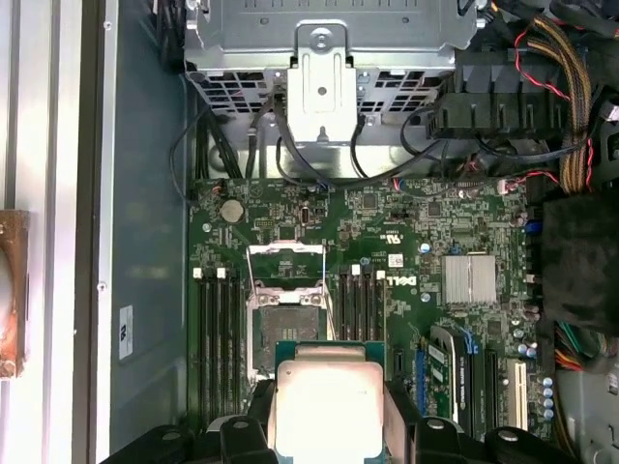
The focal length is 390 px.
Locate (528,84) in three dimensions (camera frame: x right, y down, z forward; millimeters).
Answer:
(158, -110, 273)

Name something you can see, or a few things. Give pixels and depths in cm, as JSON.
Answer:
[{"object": "socket", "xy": [287, 324], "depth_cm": 33.8}, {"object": "cpu", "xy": [328, 398], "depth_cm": 15.6}]

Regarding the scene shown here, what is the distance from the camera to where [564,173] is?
11.35 inches

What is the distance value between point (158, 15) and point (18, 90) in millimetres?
218

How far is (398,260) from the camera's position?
0.343m

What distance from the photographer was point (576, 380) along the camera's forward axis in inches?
12.38

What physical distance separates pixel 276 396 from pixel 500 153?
0.237 meters

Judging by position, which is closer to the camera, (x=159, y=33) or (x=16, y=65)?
(x=159, y=33)

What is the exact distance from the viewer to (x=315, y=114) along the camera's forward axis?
10.50 inches

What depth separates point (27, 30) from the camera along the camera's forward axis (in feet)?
1.232

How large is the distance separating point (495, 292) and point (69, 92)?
17.52 inches

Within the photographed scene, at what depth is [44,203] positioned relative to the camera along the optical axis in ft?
1.210

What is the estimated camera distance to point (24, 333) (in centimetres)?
36.0

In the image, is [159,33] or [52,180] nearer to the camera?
[159,33]

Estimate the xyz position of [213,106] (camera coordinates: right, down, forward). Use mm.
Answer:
(-85, -117, 341)

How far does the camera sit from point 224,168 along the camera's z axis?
36.4 centimetres

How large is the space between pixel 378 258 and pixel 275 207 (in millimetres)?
103

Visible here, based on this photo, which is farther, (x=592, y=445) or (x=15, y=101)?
(x=15, y=101)
